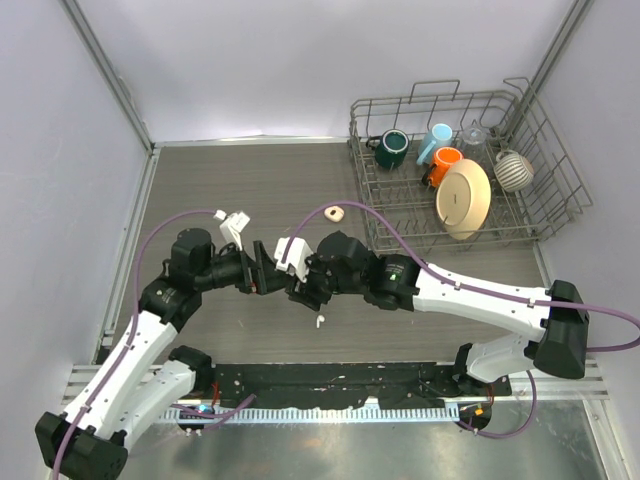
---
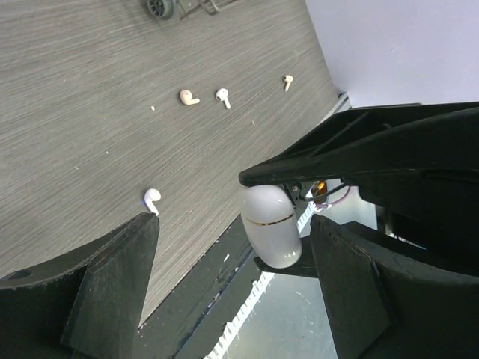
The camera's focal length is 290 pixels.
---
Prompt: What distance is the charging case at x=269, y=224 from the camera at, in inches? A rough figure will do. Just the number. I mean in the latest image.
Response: 6

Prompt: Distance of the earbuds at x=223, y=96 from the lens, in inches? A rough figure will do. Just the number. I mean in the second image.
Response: 17

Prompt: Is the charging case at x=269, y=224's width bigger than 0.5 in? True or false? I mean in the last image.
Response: True

